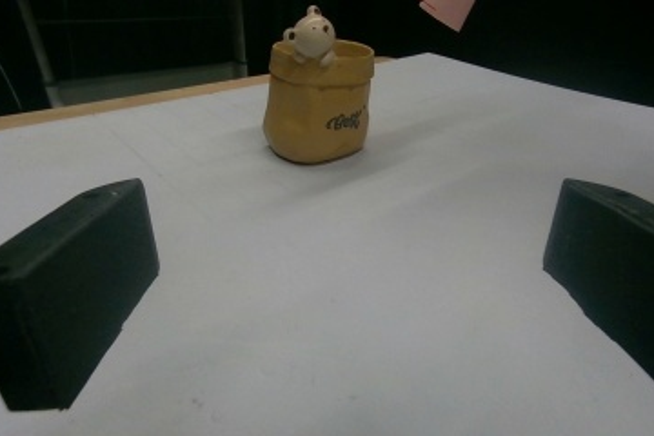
Is the cup small enough across to fit a 4.9 centimetres opening? (yes/no)
No.
